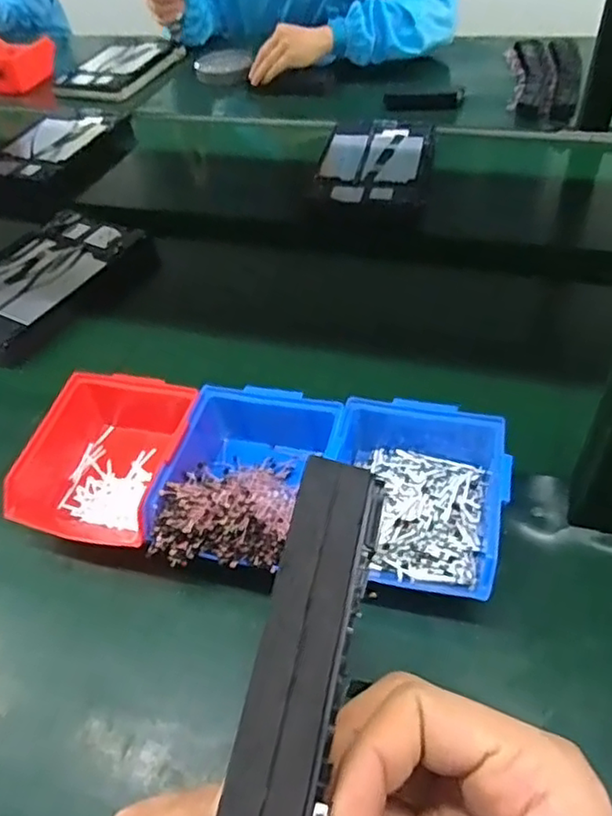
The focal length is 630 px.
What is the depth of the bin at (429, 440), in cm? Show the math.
Endpoints: (419, 402), (419, 591)
Real size ≈ 14.3 cm
Size in pixels = 591 − 402 = 189 px
Distance = focal length × real size / size in pixels = 630 × 14.3 / 189 = 47.7 cm
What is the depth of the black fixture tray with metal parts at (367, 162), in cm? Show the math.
Endpoints: (318, 162), (432, 162)
Real size ≈ 16.1 cm
Size in pixels = 432 − 318 = 114 px
Distance = focal length × real size / size in pixels = 630 × 16.1 / 114 = 89.0 cm
